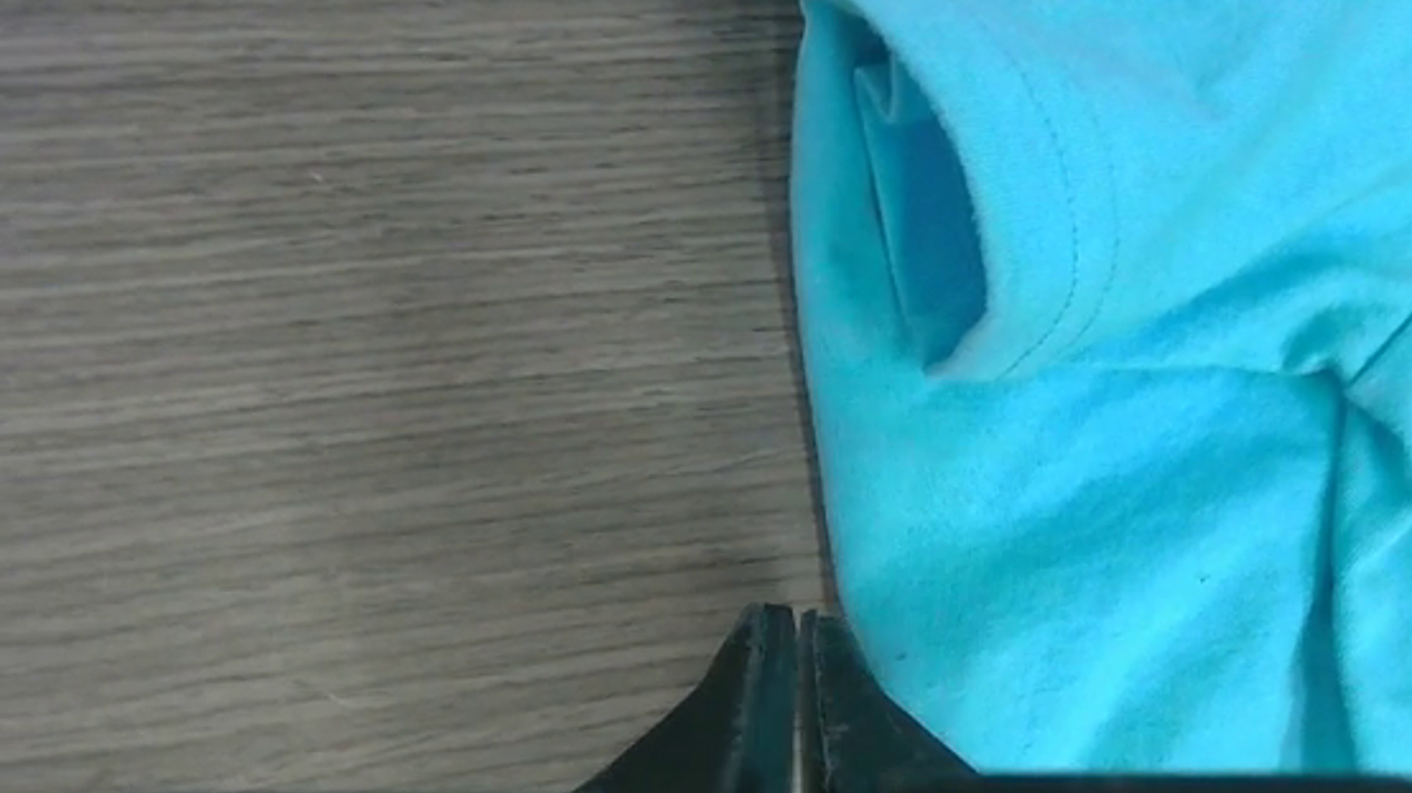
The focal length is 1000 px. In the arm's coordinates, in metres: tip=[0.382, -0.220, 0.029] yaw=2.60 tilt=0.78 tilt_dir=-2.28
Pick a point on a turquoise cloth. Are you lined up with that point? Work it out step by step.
Turquoise cloth: at (1211, 212)
Where the gripper would land if it went straight down: (780, 615)
Gap right in the picture ~ 0.058 m
Gap up in the picture ~ 0.061 m
Picture right, in the arm's axes = (cos(yaw), sin(yaw)) = (cos(2.60), sin(2.60)) = (-0.857, 0.516)
Picture up, in the arm's axes = (-sin(yaw), cos(yaw)) = (-0.516, -0.857)
Move = gap right * picture right + gap up * picture up = 0.058 * (-0.857, 0.516) + 0.061 * (-0.516, -0.857) = (-0.081, -0.022) m
Goal = tip + move = (0.382, -0.220) + (-0.081, -0.022) = (0.301, -0.242) m
Distance to move = sqrt((-0.081)**2 + (-0.022)**2) = 0.084 m
Lined up (within 0.02 m)? 0.084 >= 0.02, so no
